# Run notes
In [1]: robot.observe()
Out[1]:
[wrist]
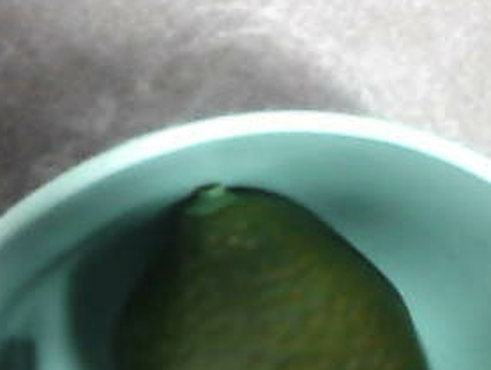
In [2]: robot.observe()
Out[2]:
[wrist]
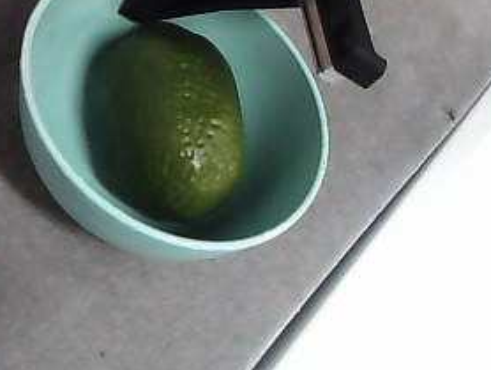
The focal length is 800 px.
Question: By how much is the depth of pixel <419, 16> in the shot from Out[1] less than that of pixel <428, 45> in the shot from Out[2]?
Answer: 11.0 inches

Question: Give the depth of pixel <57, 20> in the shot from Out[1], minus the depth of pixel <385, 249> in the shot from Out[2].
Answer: -9.1 inches

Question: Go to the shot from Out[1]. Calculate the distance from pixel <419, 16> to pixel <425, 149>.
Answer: ~2.8 inches

